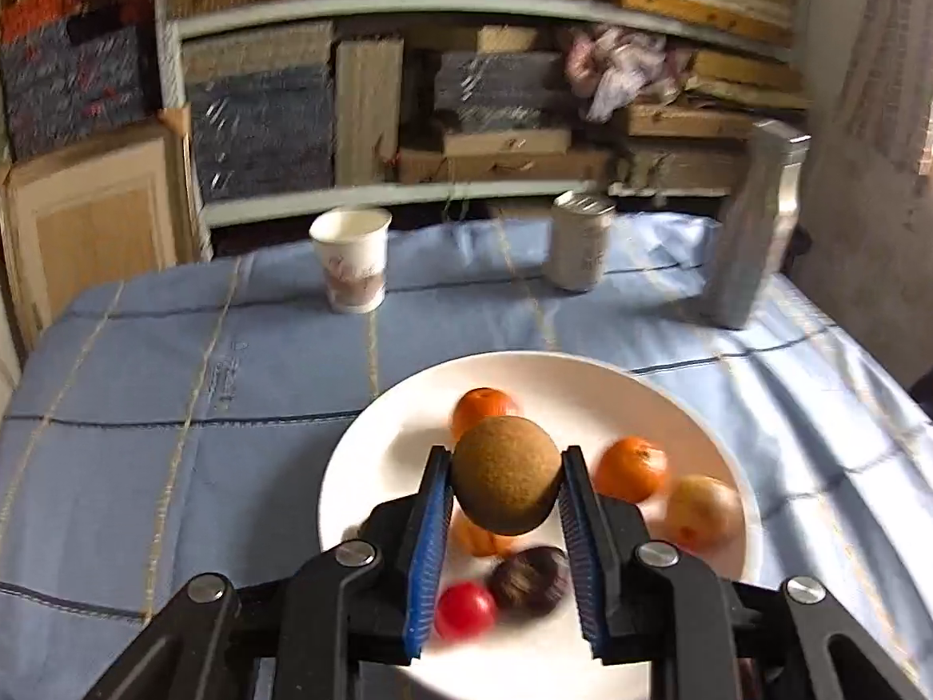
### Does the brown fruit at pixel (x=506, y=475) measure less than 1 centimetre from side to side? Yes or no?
No

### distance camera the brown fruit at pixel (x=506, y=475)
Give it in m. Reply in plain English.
The depth of the brown fruit at pixel (x=506, y=475) is 0.107 metres.

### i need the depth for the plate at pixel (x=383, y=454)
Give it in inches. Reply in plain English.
In camera coordinates, the plate at pixel (x=383, y=454) has a depth of 12.0 inches.

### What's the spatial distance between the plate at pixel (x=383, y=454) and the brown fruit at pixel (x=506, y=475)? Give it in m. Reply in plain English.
From the plate at pixel (x=383, y=454) to the brown fruit at pixel (x=506, y=475) it is 0.216 metres.

